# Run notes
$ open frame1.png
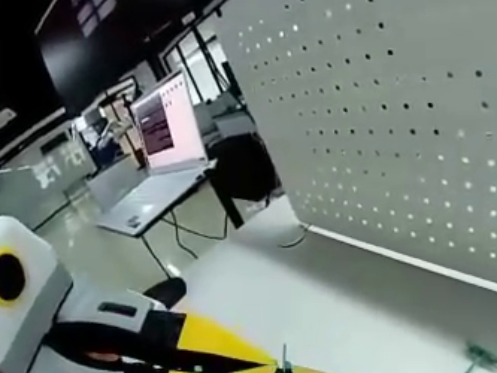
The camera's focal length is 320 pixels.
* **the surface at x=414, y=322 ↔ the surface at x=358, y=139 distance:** 210 mm.
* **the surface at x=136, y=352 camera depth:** 137 mm.
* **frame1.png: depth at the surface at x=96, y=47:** 674 mm.
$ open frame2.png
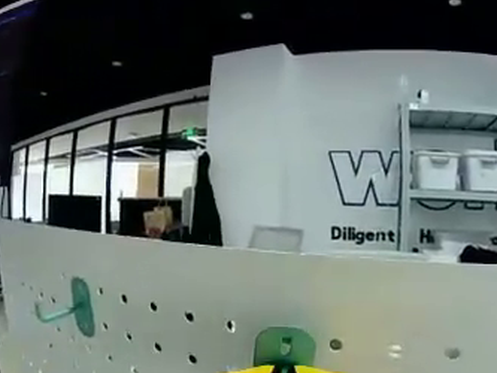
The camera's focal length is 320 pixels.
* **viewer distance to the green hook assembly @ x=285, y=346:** 119 mm.
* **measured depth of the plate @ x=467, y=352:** 92 mm.
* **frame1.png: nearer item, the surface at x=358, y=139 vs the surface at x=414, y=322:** The surface at x=414, y=322.
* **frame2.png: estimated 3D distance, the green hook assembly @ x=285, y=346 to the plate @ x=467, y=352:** 79 mm.
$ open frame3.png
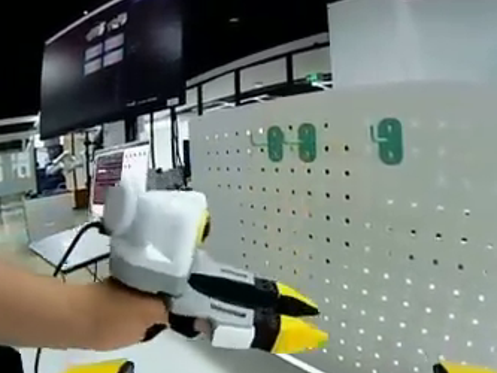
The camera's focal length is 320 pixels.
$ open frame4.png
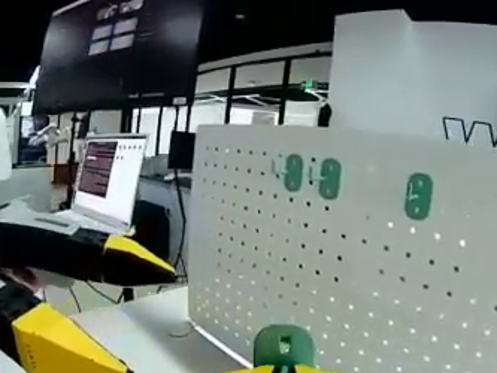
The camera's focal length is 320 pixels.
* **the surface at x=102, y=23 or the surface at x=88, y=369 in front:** The surface at x=88, y=369.
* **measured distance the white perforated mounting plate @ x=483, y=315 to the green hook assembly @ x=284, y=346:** 232 mm.
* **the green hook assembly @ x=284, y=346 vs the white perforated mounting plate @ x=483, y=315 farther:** The white perforated mounting plate.
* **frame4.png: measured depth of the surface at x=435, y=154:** 256 mm.
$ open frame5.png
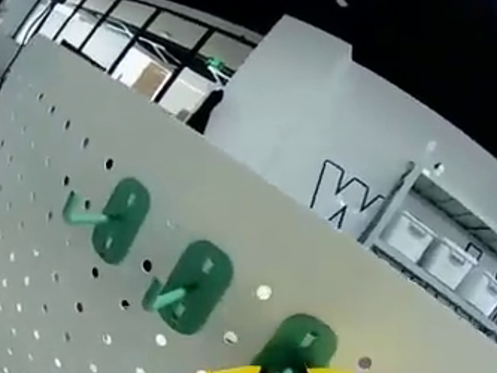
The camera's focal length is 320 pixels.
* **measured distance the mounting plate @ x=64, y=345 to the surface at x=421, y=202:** 2607 mm.
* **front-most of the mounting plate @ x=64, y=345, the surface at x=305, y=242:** The surface at x=305, y=242.
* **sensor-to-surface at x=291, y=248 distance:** 121 mm.
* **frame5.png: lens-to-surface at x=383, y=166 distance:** 2484 mm.
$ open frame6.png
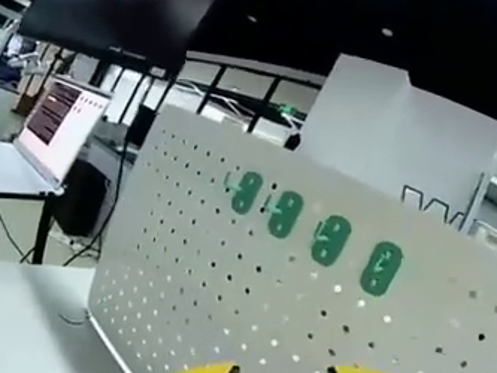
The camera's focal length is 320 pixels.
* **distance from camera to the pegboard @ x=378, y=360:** 214 mm.
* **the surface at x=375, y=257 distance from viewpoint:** 238 mm.
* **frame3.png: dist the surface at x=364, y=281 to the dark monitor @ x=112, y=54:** 766 mm.
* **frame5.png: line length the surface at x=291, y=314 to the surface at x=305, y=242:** 29 mm.
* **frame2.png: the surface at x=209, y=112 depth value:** 2926 mm.
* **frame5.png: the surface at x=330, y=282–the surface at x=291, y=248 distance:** 20 mm.
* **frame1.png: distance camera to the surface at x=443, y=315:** 263 mm.
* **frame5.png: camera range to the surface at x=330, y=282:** 115 mm.
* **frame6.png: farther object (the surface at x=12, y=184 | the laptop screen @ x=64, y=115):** The laptop screen @ x=64, y=115.
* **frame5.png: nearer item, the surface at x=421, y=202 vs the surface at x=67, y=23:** The surface at x=421, y=202.
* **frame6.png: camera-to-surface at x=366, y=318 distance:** 229 mm.
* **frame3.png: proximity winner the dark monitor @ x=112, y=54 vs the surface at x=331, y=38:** The dark monitor @ x=112, y=54.
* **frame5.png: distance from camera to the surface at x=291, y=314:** 117 mm.
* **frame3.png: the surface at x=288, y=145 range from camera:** 378 mm.
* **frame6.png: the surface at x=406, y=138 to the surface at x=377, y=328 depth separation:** 2348 mm.
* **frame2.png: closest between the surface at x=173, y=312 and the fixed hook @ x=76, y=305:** The surface at x=173, y=312.
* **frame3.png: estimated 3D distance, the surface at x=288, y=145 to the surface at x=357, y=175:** 100 mm.
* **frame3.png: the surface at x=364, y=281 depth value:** 313 mm.
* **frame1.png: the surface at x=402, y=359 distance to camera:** 246 mm.
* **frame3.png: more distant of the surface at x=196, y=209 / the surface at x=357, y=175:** The surface at x=357, y=175.
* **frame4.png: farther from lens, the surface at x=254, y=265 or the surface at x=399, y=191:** The surface at x=254, y=265.
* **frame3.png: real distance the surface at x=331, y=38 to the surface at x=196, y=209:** 3133 mm.
